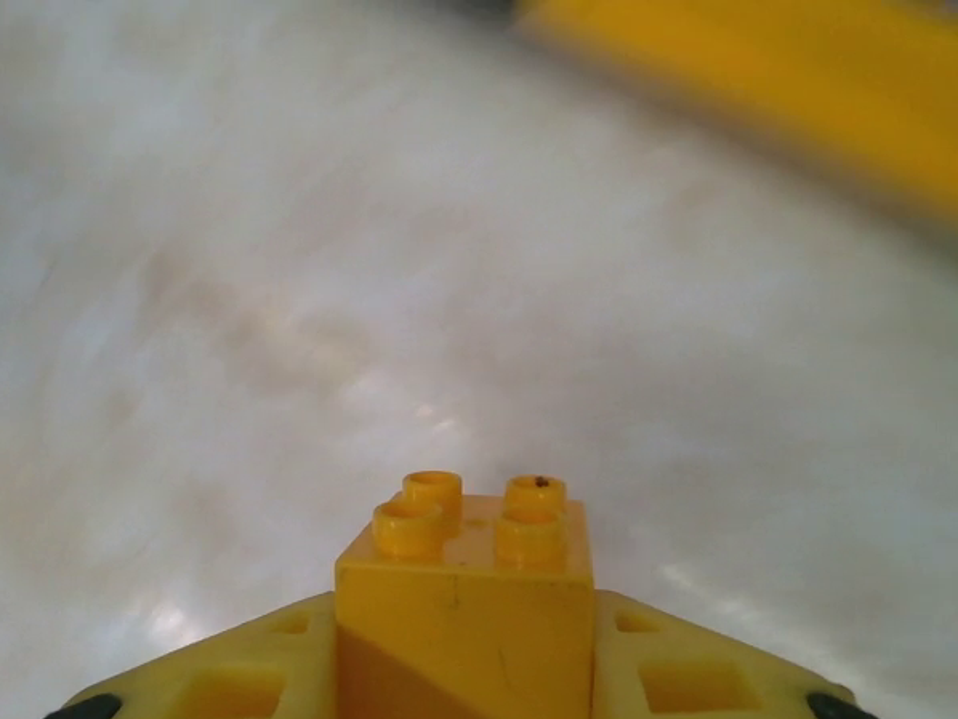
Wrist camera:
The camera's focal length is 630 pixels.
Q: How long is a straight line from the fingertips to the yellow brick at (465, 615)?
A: Looks like 0.8 in.
